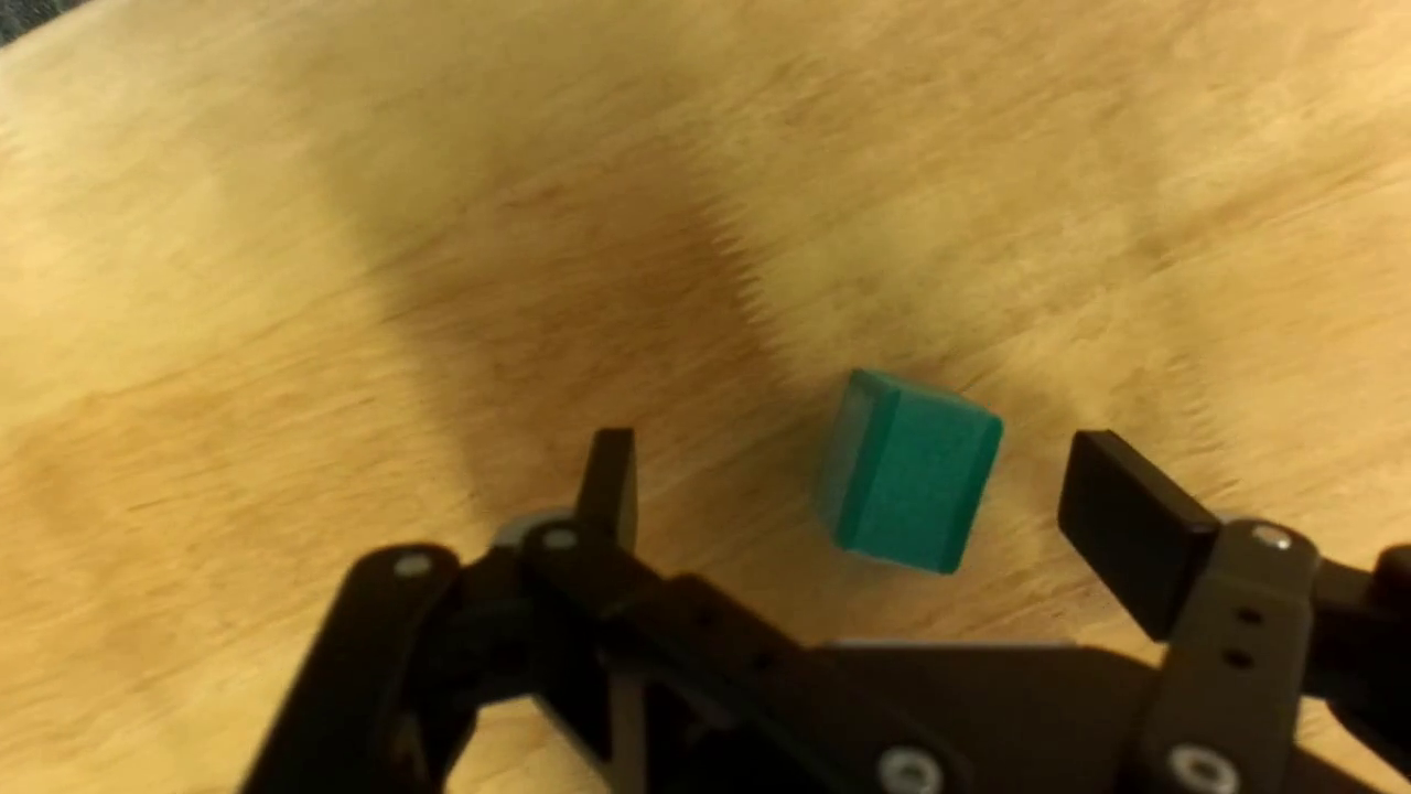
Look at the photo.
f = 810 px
**Estimate the distance between the camera and the dark green block. A rough figure will do.**
Approximately 16 centimeters.

**Would a ruler show the dark green block as wider than 6 centimeters? Return a boolean.**
False

